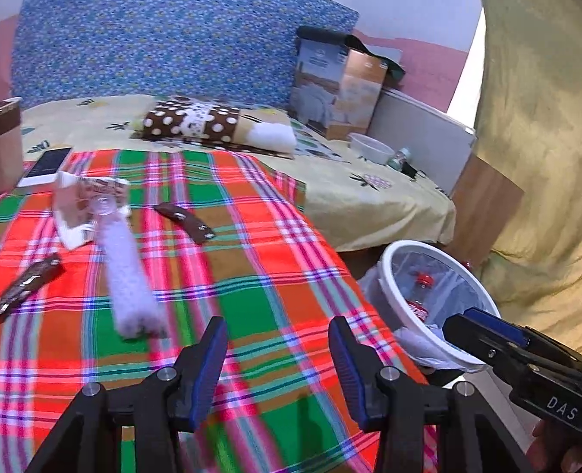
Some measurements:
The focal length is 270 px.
distant one of the point at (395, 256), the point at (230, 223): point at (395, 256)
real distance the point at (291, 132) to the cardboard box near (339, 89) (inches): 20.4
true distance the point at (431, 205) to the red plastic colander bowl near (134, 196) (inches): Not in frame
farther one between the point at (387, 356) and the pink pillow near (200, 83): Not in view
white fuzzy roll position in the image: (132, 279)
far object the point at (410, 117) vs the cloth near (240, 275): point at (410, 117)
